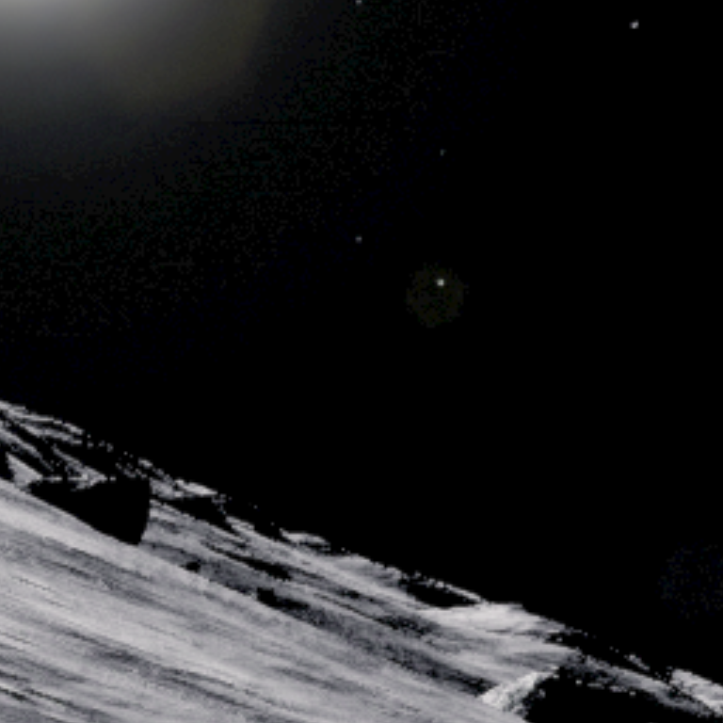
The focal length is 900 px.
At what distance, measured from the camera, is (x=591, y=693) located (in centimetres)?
6814

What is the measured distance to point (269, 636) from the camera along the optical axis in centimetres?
5027

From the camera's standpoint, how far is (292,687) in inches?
1380

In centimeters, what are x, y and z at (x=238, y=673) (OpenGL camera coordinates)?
(-396, -1130, -3301)

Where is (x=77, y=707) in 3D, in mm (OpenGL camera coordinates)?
(-5165, -6777, -18453)

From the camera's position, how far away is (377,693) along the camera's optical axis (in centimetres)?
4466

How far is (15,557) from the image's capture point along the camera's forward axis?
40422mm

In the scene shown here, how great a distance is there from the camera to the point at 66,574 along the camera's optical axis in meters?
41.6

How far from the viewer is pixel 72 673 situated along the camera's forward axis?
70.8 feet

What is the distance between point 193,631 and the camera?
40228 mm

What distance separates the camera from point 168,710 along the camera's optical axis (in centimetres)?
2160

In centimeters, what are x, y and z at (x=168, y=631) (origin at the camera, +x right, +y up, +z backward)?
(-706, -1082, -3708)
